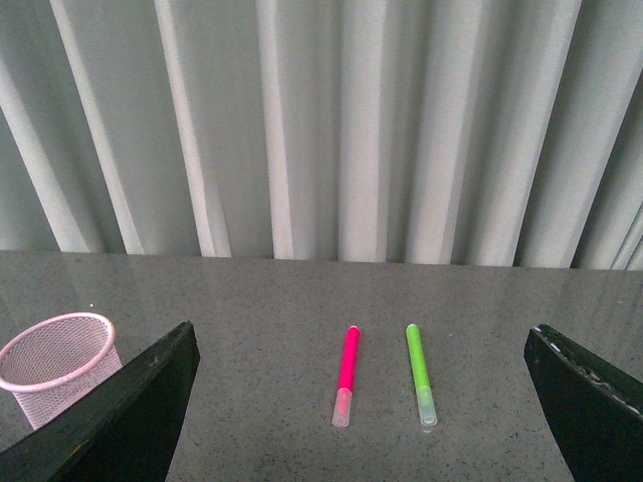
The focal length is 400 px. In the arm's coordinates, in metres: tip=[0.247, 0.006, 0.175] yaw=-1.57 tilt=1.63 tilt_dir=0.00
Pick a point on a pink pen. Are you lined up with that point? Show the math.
Pink pen: pixel (349, 360)
Spot straight below the gripper: below the picture
Error right in the picture ≈ 0.013 m
Error up in the picture ≈ 0.259 m
Picture right, in the arm's axes = (cos(yaw), sin(yaw)) = (cos(-1.57), sin(-1.57)) = (0.001, -1.000)
Picture up, in the arm's axes = (-sin(yaw), cos(yaw)) = (1.000, 0.001)
Move = error right * picture right + error up * picture up = 0.013 * (0.001, -1.000) + 0.259 * (1.000, 0.001) = (0.259, -0.013) m
Goal = tip + move = (0.247, 0.006) + (0.259, -0.013) = (0.506, -0.007) m
Length of the move = sqrt(0.259^2 + (-0.013)^2) = 0.259 m
Lined up (within 0.02 m)? 0.259 >= 0.02, so no
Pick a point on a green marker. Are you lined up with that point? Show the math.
Green marker: pixel (420, 377)
Spot straight below the gripper: below the picture
Error right in the picture ≈ 0.088 m
Error up in the picture ≈ 0.236 m
Picture right, in the arm's axes = (cos(yaw), sin(yaw)) = (cos(-1.57), sin(-1.57)) = (0.001, -1.000)
Picture up, in the arm's axes = (-sin(yaw), cos(yaw)) = (1.000, 0.001)
Move = error right * picture right + error up * picture up = 0.088 * (0.001, -1.000) + 0.236 * (1.000, 0.001) = (0.236, -0.088) m
Goal = tip + move = (0.247, 0.006) + (0.236, -0.088) = (0.483, -0.082) m
Length of the move = sqrt(0.236^2 + (-0.088)^2) = 0.252 m
Lined up (within 0.02 m)? 0.252 >= 0.02, so no
